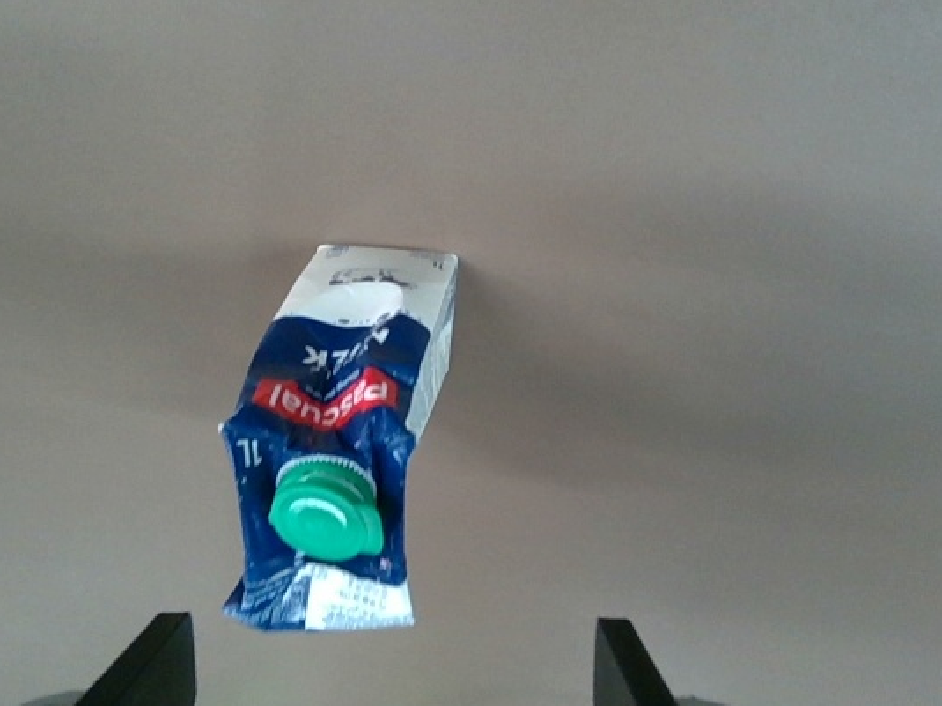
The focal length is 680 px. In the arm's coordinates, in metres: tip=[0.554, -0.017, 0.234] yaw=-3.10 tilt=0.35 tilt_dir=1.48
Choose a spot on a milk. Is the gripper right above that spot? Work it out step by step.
Milk: at (345, 472)
Where the gripper would land: (431, 393)
Gap right in the image: about -0.020 m
Gap up in the image: about 0.015 m, ignoring height (the point only appears below the landing spot because of the viewpoint)
Image right, in the arm's axes = (cos(yaw), sin(yaw)) = (cos(-3.10), sin(-3.10)) = (-0.999, -0.042)
Image up, in the arm's axes = (-sin(yaw), cos(yaw)) = (0.042, -0.999)
Move = gap right * image right + gap up * image up = -0.020 * (-0.999, -0.042) + 0.015 * (0.042, -0.999) = (0.021, -0.014) m
Target = tip + move = (0.554, -0.017) + (0.021, -0.014) = (0.575, -0.031) m
Length of the move = sqrt(0.021^2 + (-0.014)^2) = 0.025 m
Lined up (within 0.02 m)? 0.025 >= 0.02, so no
